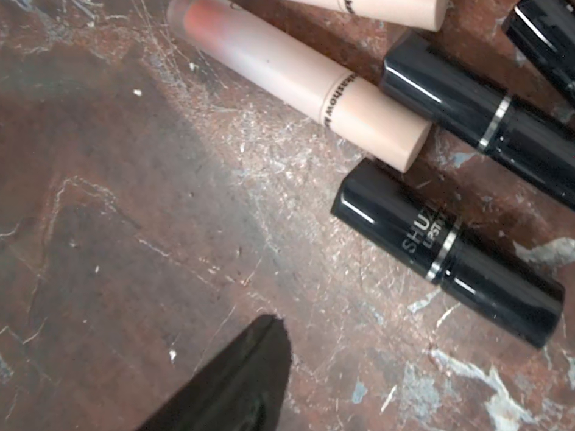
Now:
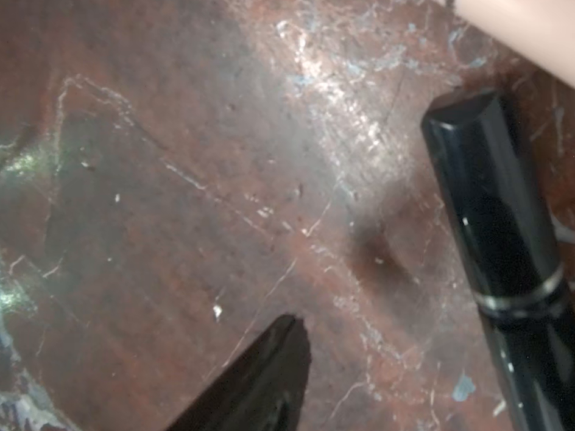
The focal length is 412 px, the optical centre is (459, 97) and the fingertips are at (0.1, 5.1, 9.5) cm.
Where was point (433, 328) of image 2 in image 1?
[335, 347]
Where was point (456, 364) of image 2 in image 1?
[353, 373]
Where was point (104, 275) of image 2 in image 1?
[79, 335]
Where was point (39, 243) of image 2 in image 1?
[23, 313]
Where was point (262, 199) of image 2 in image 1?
[212, 260]
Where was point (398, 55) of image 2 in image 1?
[306, 154]
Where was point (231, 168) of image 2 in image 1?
[190, 238]
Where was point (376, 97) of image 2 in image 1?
[292, 182]
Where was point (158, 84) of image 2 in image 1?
[138, 180]
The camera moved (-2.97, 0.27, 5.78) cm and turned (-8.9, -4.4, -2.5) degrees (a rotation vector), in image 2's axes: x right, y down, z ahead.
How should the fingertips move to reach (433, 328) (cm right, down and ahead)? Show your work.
Same point in image 1: (335, 347)
Lens distortion: small
With the camera's turn undone = (335, 347) rotated by (8.9, 4.4, 2.5) degrees = (368, 258)
Parallax in y = 258 − 328 = -70 px
Pixels from centre = 258 − 97 = 161 px
Depth = (focal length × move down − pixels from centre × move ahead) ÷ parallax = (412 × 0.27 − 161 × 5.78) ÷ (-70) = (111.24 − 930.58) ÷ (-70) = -819.34 ÷ (-70) = 11.7 cm
Right of the camera ≈ -0.7 cm
Down from the camera ≈ 6.1 cm
Offset = (right, down, depth) − fingertips = (-0.7, 6.1, 11.7) − (0.1, 5.1, 9.5) = (-0.8, 1.0, 2.2) cm
Between the fingers? no
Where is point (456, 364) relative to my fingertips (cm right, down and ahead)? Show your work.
Same point in image 1: (353, 373)
Lens distortion: small
With the camera's turn undone = (353, 373) rotated by (8.9, 4.4, 2.5) degrees = (384, 281)
Parallax in y = 281 − 364 = -83 px
Pixels from centre = 281 − 97 = 184 px
Depth = (focal length × move down − pixels from centre × move ahead) ÷ parallax = (412 × 0.27 − 184 × 5.78) ÷ (-83) = (111.24 − 1063.52) ÷ (-83) = -952.28 ÷ (-83) = 11.5 cm
Right of the camera ≈ -0.1 cm
Down from the camera ≈ 7.0 cm
Offset = (right, down, depth) − fingertips = (-0.1, 7.0, 11.5) − (0.1, 5.1, 9.5) = (-0.2, 1.9, 2.0) cm
Between the fingers? no
